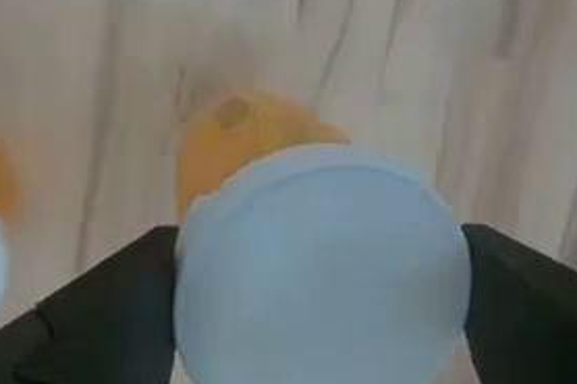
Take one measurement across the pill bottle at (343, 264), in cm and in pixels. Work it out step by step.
Physical size ≈ 4.2 cm
Edge pixels: (178, 262), (470, 267)
Size in the image = √((470 − 178)² + (267 − 262)²) = 292 px
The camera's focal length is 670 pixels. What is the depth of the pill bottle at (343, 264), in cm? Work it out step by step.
Distance = focal length × physical size / size in the image = 670 × 4.2 / 292 = 9.6 cm
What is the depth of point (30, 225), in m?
0.229
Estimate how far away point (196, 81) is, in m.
0.234
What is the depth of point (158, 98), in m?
0.232
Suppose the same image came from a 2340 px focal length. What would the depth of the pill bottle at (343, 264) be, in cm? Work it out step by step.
Distance = focal length × physical size / size in the image = 2340 × 4.2 / 292 = 33.7 cm
